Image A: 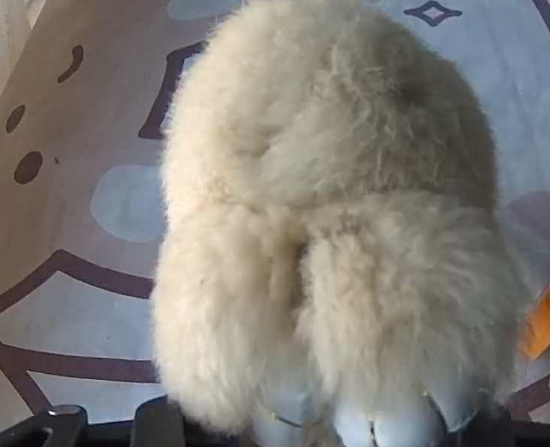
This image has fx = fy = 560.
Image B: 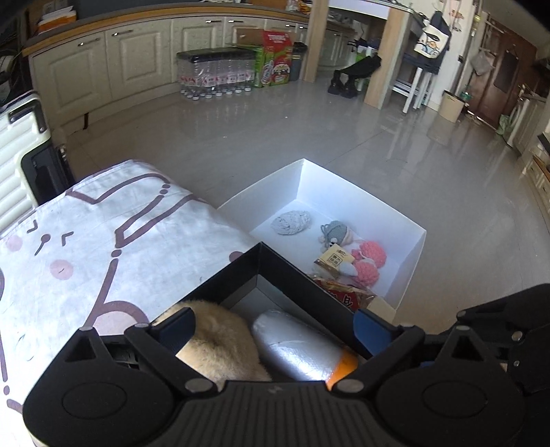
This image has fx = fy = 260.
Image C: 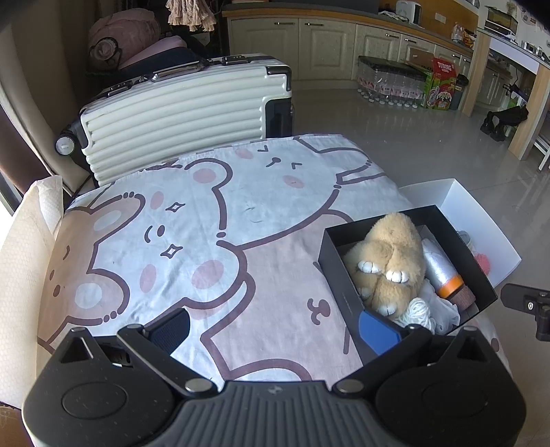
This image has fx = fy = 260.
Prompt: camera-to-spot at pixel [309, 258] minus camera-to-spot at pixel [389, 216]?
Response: Approximately 54 mm.

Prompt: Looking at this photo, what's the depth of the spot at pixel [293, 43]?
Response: It's 1031 mm away.

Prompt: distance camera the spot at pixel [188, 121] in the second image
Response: I'd say 909 mm.

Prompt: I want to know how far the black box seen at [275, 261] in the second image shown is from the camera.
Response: I'd estimate 211 mm.

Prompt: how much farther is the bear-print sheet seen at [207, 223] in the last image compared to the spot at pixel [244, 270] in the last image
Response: Just about 54 mm.

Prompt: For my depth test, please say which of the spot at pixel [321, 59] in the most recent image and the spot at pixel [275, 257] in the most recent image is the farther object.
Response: The spot at pixel [321, 59] in the most recent image, it's more distant.

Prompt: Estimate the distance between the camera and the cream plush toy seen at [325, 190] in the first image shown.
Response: Approximately 93 mm.

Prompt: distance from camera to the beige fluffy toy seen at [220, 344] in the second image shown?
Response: Estimated at 152 mm.

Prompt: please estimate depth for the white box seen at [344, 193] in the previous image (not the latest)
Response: Looks like 527 mm.

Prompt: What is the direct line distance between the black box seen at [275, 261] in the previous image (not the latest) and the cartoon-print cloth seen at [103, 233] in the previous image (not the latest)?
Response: It comes to 236 mm.

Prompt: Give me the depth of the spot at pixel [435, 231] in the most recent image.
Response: 352 mm or so.

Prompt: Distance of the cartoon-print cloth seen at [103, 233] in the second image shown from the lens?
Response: It's about 281 mm away.

